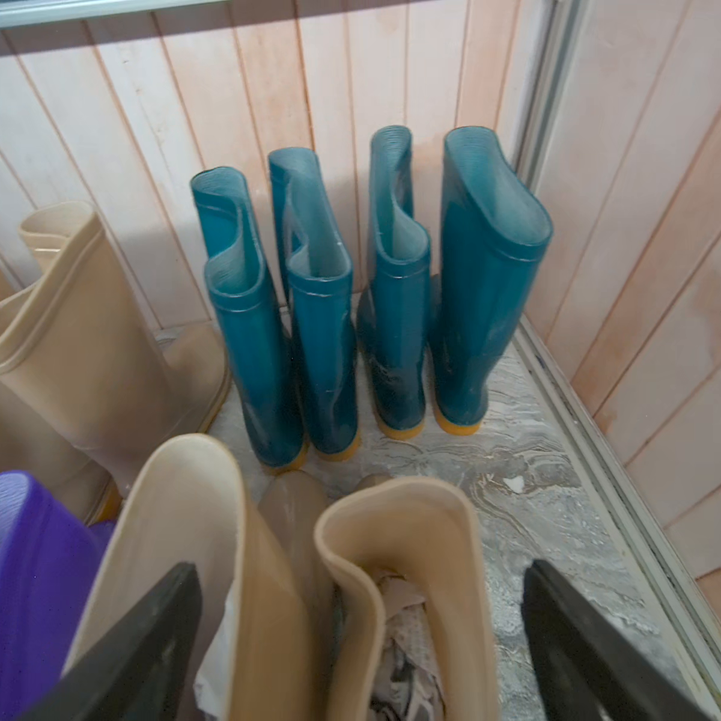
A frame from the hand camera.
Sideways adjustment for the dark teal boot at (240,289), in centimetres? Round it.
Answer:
Left 8 centimeters
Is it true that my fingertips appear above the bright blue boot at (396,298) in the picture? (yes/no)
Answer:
No
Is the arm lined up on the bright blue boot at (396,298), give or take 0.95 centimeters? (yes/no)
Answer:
No
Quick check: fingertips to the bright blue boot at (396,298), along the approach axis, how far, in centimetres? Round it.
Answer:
Approx. 21 centimeters
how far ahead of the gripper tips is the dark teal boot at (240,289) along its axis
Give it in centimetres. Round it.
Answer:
Approx. 19 centimeters
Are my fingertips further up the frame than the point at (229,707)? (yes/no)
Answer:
Yes
